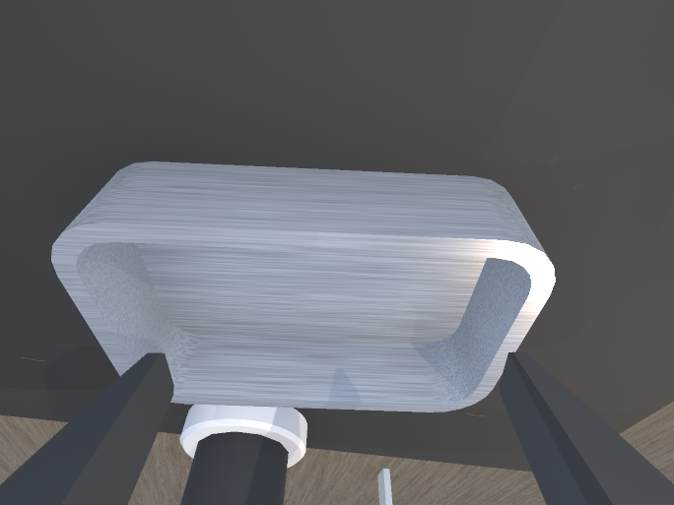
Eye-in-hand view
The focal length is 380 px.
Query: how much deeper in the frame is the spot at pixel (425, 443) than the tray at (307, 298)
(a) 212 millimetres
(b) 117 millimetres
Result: b
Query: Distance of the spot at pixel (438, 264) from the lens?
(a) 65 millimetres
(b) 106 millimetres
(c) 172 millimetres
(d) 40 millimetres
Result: c
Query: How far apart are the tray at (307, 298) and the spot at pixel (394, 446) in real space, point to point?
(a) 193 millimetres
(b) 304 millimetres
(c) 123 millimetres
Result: a
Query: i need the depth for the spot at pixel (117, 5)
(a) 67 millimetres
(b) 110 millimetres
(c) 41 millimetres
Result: b
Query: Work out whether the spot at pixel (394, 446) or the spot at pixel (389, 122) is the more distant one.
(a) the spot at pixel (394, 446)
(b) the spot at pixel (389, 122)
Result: a
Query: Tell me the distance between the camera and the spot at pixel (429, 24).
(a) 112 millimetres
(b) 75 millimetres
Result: a
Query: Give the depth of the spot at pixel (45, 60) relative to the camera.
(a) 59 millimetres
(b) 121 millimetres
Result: b
